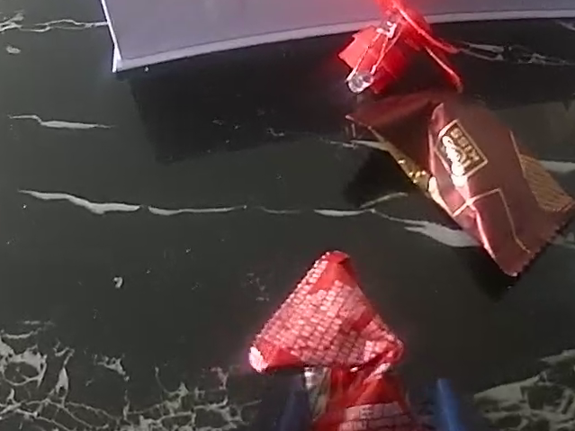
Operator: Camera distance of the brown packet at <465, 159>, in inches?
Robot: 5.8
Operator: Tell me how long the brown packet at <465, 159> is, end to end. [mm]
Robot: 59
